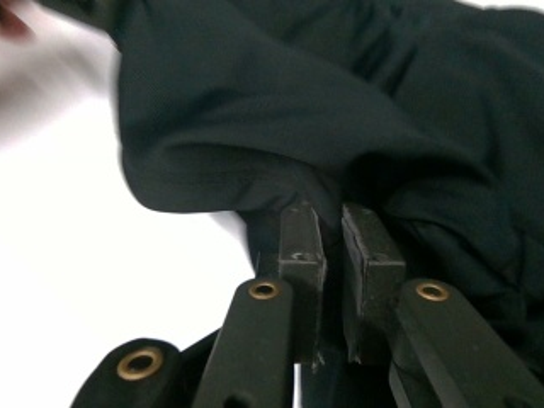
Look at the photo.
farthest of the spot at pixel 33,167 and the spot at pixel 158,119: the spot at pixel 33,167
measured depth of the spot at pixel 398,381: 2.6in
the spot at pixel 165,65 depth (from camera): 5.9in
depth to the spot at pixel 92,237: 6.8in
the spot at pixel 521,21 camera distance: 5.2in
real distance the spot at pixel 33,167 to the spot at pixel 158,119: 4.2in
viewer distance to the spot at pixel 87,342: 5.9in
